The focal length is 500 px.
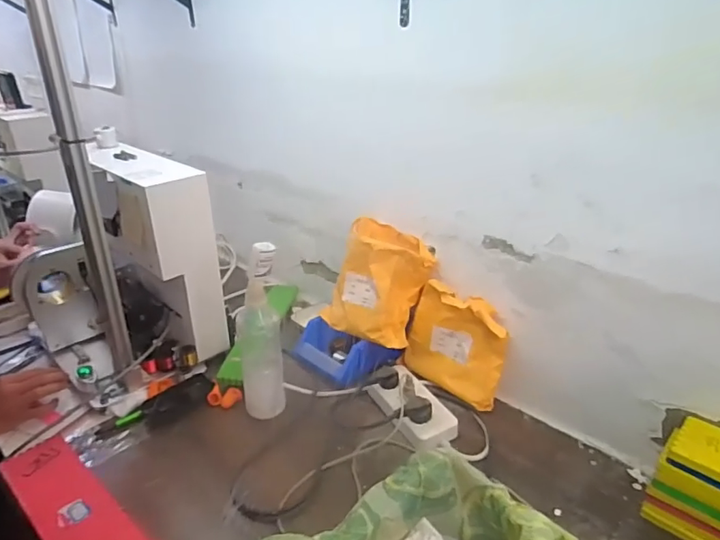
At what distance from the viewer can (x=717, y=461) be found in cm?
56.1

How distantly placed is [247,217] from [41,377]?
56.2cm

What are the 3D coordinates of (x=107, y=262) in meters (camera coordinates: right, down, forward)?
(-0.354, -0.010, 0.707)

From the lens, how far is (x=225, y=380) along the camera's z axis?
2.679ft

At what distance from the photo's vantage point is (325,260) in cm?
101.5

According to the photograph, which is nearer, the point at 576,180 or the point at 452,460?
the point at 452,460

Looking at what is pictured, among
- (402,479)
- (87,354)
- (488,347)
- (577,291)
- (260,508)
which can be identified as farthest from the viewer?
(87,354)

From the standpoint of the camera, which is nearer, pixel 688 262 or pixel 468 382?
pixel 688 262

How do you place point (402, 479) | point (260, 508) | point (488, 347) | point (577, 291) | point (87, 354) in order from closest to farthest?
point (402, 479)
point (260, 508)
point (577, 291)
point (488, 347)
point (87, 354)

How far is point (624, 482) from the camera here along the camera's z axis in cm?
66.9

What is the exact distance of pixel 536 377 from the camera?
767 mm

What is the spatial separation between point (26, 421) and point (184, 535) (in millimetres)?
352

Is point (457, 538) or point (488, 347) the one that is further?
point (488, 347)

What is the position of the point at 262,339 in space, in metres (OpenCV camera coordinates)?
(-0.140, 0.099, 0.722)

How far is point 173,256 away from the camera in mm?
782

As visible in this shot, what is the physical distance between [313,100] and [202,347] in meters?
0.550

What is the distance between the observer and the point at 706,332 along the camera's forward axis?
596 mm

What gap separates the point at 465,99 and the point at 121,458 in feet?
2.311

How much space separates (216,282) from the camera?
84.9cm

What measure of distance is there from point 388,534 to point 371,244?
1.429 feet

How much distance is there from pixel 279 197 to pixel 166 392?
0.528m

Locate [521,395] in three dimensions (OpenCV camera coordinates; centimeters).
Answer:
(25.0, 19.5, 78.3)

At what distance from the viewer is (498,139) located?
0.709m
